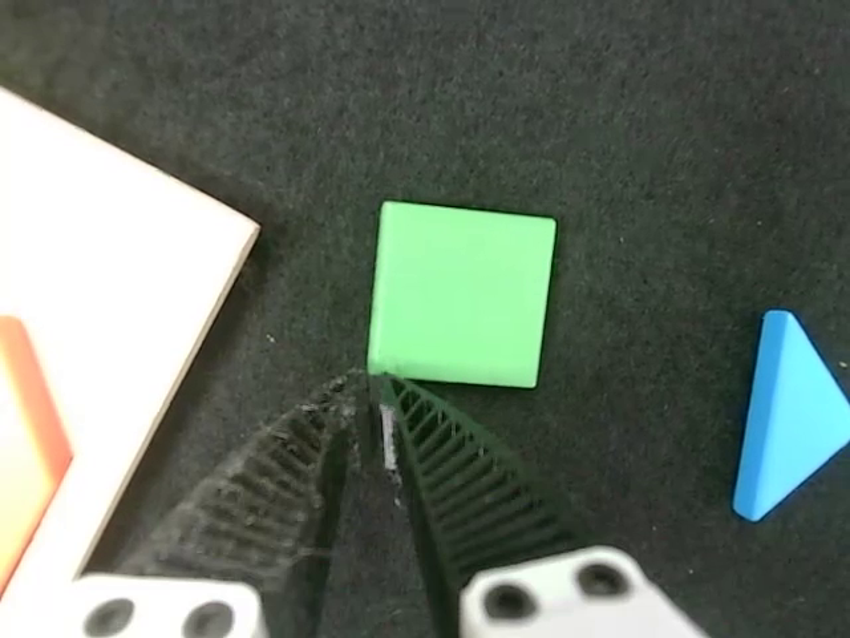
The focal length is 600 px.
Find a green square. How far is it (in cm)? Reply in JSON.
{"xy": [464, 294], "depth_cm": 12.6}
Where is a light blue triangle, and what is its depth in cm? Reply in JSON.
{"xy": [784, 419], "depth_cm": 13.6}
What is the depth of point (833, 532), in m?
0.151
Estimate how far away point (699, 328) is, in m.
0.141
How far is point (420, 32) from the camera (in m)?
0.126
